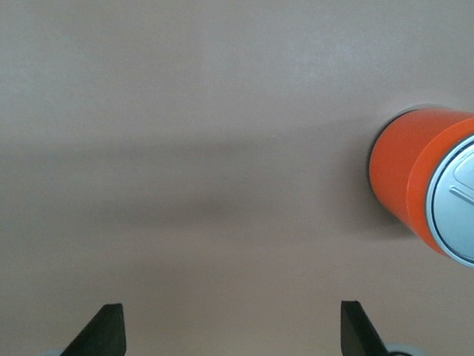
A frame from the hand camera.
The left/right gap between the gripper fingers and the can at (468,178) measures 9.5 inches right.
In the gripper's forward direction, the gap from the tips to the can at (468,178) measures 9.1 inches.
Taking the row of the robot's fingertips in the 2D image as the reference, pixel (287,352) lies below it.
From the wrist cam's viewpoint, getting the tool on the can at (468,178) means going up.
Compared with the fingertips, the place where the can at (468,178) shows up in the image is higher.
